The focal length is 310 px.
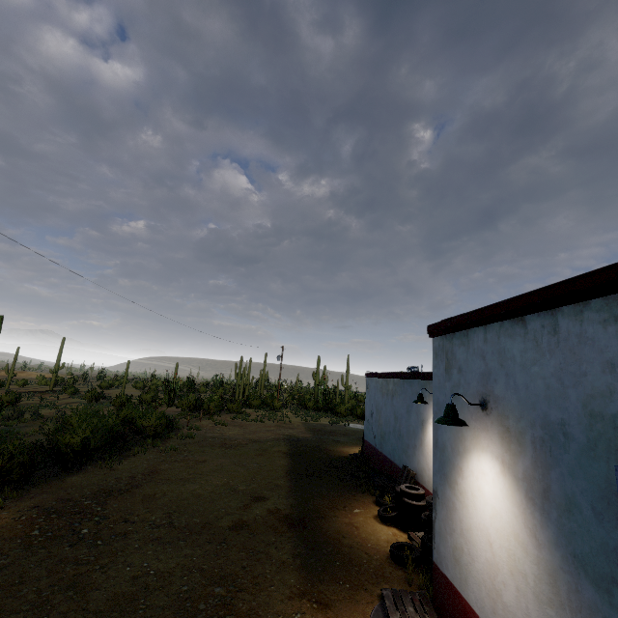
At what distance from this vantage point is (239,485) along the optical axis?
34.9ft

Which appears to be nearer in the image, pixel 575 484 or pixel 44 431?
pixel 575 484

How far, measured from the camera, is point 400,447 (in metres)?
11.5

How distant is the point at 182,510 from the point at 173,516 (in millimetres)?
465

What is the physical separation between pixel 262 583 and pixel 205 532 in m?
2.30

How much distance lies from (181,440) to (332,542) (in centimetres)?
1331

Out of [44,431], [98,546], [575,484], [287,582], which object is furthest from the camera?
[44,431]

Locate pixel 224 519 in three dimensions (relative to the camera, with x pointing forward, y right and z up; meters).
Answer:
(8.04, -2.20, -5.46)

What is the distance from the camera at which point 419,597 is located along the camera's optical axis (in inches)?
218

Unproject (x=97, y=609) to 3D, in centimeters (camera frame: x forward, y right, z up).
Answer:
(482, -330, -469)

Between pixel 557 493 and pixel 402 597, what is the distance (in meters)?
3.96

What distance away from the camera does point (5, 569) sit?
5641 millimetres

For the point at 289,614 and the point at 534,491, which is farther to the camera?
the point at 289,614

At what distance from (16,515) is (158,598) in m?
5.57

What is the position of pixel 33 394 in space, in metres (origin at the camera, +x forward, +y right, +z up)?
(45.03, -40.18, -12.45)

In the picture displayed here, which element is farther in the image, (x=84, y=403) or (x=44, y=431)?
(x=84, y=403)

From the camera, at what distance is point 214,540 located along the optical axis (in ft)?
23.0

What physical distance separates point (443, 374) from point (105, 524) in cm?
863

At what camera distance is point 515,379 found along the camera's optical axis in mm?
4031

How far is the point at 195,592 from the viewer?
17.4 feet

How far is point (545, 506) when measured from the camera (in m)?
3.41

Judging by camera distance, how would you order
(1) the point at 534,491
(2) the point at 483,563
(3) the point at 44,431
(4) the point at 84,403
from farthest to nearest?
(4) the point at 84,403, (3) the point at 44,431, (2) the point at 483,563, (1) the point at 534,491

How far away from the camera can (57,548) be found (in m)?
6.36
